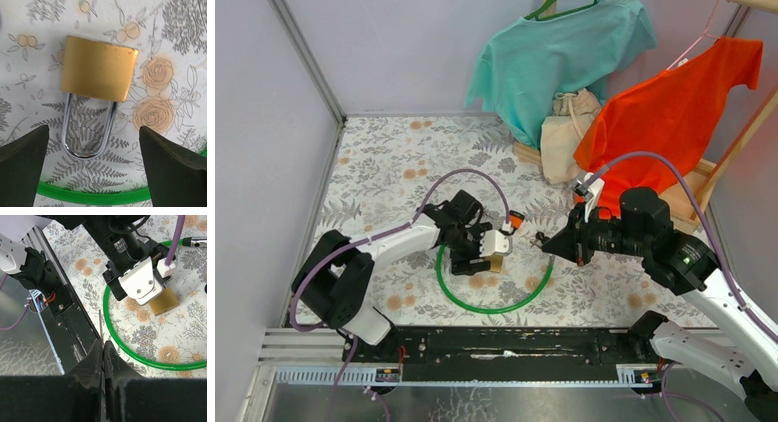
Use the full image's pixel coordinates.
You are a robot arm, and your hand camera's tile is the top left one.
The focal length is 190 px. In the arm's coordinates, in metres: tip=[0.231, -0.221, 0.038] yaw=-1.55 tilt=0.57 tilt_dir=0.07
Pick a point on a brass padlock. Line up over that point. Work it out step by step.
Brass padlock: pixel (98, 69)
Where the gripper would land: (95, 115)
Gap right in the image ≈ 0.003 m
Gap up in the image ≈ 0.046 m
Image right, in the arm's axes = (cos(yaw), sin(yaw)) = (cos(-1.55), sin(-1.55)) = (0.021, -1.000)
Image up, in the arm's axes = (-sin(yaw), cos(yaw)) = (1.000, 0.021)
Move = gap right · image right + gap up · image up = 0.003 · (0.021, -1.000) + 0.046 · (1.000, 0.021) = (0.046, -0.002) m
Goal = tip + move = (0.231, -0.221) + (0.046, -0.002) = (0.277, -0.223) m
Distance to move = √(0.046² + (-0.002)²) = 0.046 m
Lined up already (within 0.02 m)? 0.046 ≥ 0.02, so no
